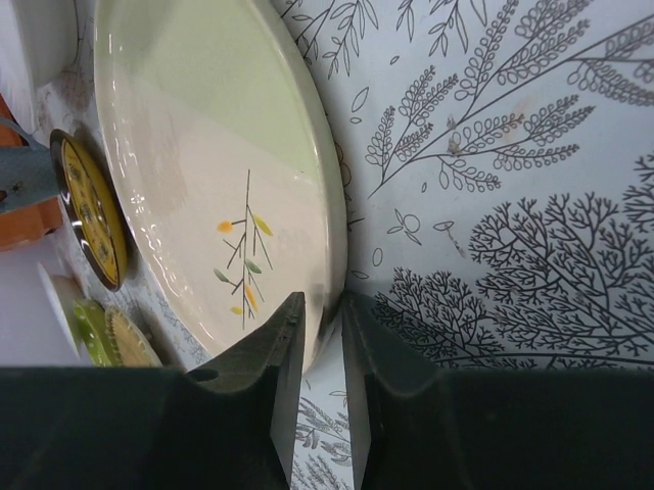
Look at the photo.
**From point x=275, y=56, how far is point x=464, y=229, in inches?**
roughly 3.1 in

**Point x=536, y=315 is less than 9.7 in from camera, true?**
yes

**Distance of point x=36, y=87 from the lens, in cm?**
roughly 24.8 cm

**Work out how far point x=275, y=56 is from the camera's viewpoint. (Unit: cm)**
roughly 12.6 cm

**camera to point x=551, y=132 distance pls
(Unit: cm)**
roughly 8.4 cm

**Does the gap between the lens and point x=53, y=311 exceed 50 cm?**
yes

